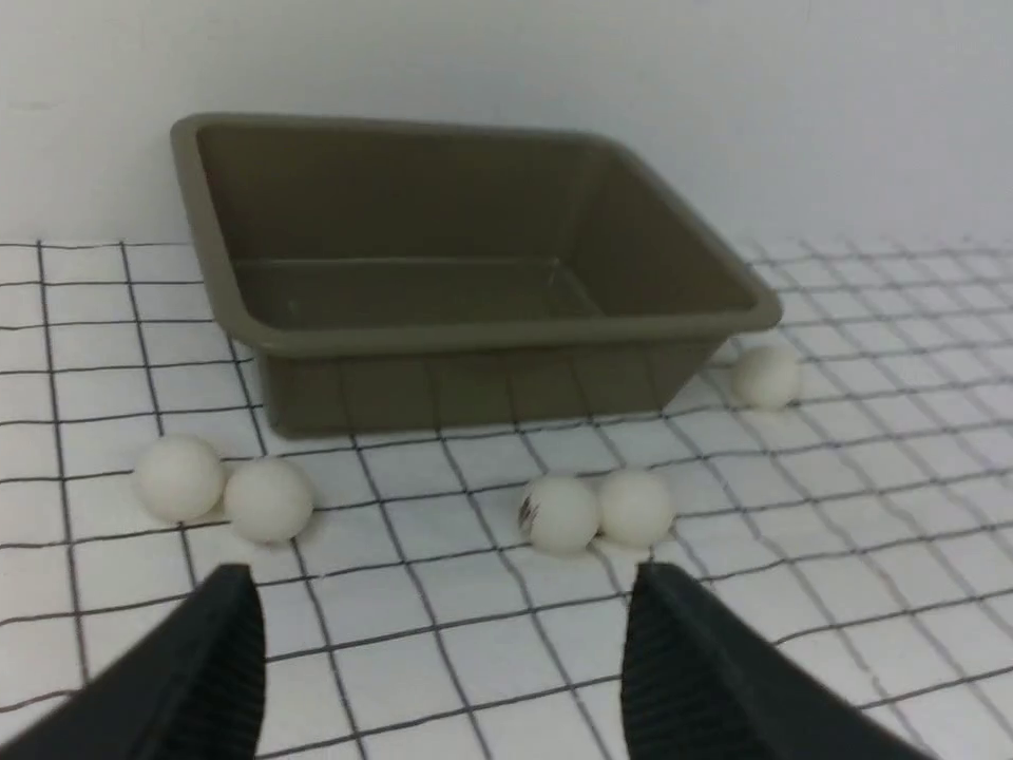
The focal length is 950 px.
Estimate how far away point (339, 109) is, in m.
0.589
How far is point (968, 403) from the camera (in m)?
0.670
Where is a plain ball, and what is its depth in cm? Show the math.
Pixel: (176, 476)
Edge pixels: (147, 510), (210, 447)
Span in pixels = √((210 - 147)² + (510 - 447)²) = 89 px
Real span ≈ 4.1 cm
Depth = focal length · real span / span in pixels = 950 · 4.1 / 89 = 43.8 cm
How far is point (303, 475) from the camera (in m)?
0.441
